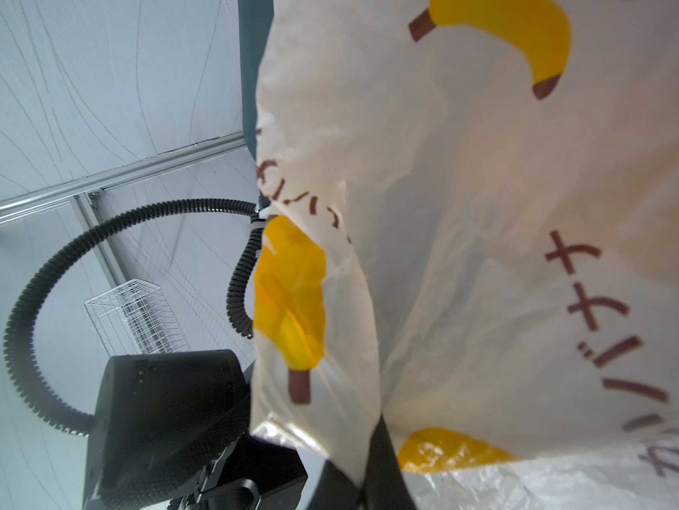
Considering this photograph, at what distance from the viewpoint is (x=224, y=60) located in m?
0.592

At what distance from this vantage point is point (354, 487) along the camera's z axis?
2.58 inches

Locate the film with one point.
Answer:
(491, 220)

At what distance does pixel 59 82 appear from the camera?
47.8cm

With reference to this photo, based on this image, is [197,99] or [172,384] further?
[197,99]

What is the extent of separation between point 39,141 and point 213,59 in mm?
342

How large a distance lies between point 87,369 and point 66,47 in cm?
56.4

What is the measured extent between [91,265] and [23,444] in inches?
13.01

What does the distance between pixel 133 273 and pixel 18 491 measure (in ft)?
1.344

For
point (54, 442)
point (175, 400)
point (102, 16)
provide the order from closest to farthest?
point (175, 400)
point (102, 16)
point (54, 442)

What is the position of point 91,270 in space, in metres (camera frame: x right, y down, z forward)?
(-0.546, 0.031, 0.671)

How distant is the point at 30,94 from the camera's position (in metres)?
0.473

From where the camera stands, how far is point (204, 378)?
0.160 metres

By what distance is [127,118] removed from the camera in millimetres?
599

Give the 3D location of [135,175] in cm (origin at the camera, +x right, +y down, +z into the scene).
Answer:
(-49.8, -18.4, 72.9)

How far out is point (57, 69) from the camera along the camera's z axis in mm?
460

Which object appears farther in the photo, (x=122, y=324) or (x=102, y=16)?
(x=122, y=324)

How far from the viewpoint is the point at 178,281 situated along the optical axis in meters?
0.734
